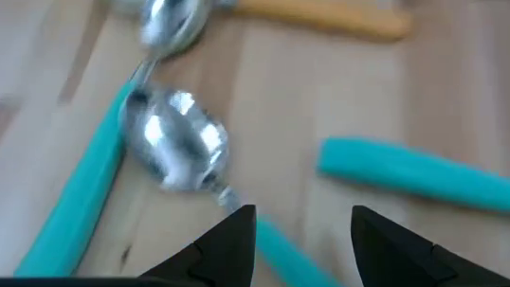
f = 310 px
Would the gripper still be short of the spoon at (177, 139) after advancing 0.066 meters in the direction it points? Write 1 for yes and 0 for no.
0
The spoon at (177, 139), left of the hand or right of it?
left
